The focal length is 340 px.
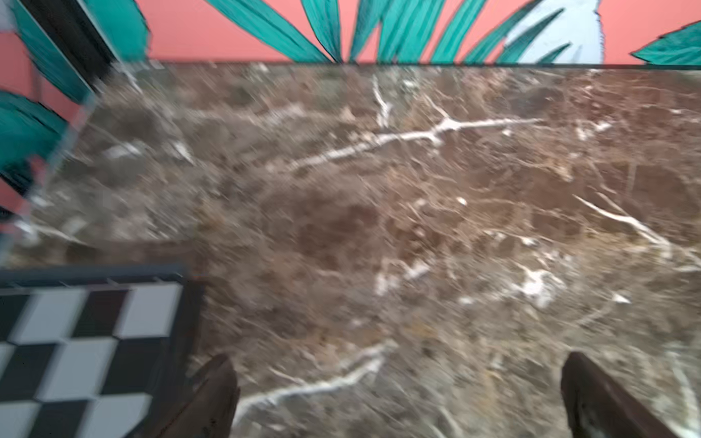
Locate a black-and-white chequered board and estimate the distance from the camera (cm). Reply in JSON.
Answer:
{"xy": [47, 356], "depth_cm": 21.9}

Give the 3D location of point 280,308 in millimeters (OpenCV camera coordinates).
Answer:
(-47, 57, 259)

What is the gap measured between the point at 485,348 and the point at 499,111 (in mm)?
225

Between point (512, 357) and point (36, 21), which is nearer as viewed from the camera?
point (512, 357)

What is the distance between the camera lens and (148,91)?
372 mm

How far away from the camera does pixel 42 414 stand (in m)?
0.206

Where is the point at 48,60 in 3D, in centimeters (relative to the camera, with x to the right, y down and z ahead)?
(-31.3, -15.8, 38.6)

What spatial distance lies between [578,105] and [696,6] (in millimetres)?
195

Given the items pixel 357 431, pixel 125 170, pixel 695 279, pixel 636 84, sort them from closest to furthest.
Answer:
pixel 357 431 < pixel 695 279 < pixel 125 170 < pixel 636 84

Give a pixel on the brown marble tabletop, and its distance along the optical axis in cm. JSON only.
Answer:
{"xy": [444, 198], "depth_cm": 29.1}

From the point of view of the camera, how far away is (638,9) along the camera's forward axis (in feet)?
1.112

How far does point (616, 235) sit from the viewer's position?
0.867ft

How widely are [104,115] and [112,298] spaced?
211 millimetres

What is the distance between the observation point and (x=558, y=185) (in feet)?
0.953

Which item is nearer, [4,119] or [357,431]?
[357,431]

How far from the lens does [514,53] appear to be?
394 mm

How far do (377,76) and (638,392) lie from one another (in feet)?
1.117

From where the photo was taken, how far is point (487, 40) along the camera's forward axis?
383 millimetres

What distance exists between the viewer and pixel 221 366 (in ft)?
0.327
